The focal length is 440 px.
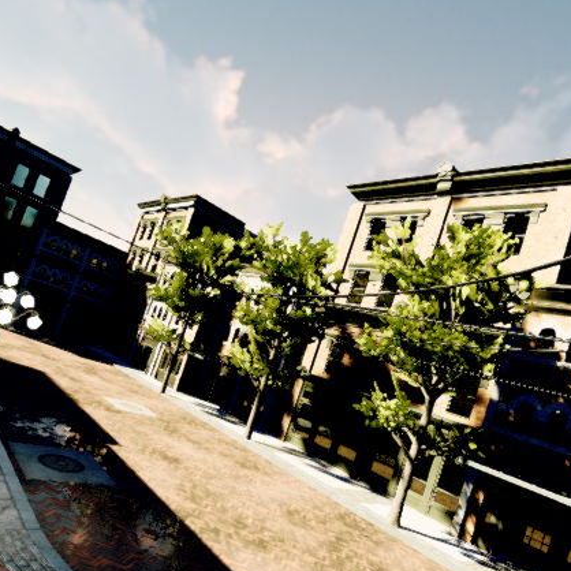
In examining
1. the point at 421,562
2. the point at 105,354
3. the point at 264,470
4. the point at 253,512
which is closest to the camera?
the point at 253,512

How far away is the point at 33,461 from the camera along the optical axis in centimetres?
894

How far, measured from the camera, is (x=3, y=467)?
7768 mm

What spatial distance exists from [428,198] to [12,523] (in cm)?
2178

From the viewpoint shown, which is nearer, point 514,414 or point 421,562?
point 421,562

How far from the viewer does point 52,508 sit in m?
7.24

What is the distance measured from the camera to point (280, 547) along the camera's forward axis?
9430 millimetres

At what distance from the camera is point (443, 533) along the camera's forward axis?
15742mm

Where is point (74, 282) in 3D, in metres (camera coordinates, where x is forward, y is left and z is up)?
(39.04, 19.85, 0.23)

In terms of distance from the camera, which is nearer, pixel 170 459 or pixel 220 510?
pixel 220 510

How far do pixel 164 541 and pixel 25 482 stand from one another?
3032 millimetres

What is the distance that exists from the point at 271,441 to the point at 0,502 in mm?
16477

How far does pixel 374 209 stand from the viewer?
998 inches

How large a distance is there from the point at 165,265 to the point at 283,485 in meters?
24.4

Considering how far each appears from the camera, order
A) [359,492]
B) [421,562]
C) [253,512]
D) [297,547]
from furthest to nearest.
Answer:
[359,492] > [421,562] > [253,512] > [297,547]

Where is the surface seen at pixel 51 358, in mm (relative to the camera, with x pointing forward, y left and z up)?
(24164, 13919, -4364)

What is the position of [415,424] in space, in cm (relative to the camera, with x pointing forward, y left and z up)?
(1915, -551, -607)

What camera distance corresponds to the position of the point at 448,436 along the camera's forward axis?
1806 cm

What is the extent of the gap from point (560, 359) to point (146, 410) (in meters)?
16.4

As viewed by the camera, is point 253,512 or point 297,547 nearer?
point 297,547

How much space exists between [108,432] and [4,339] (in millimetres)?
16533

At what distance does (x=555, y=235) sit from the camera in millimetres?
18404

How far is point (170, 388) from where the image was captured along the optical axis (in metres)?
28.6
